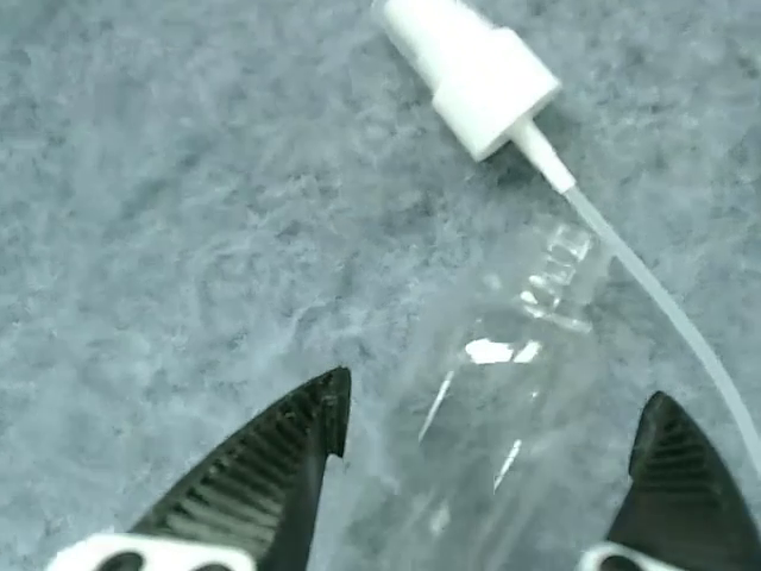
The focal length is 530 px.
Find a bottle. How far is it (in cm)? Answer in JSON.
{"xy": [484, 415], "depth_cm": 14.3}
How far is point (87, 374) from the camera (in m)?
0.172
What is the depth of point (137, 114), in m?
0.149
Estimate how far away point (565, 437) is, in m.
0.139
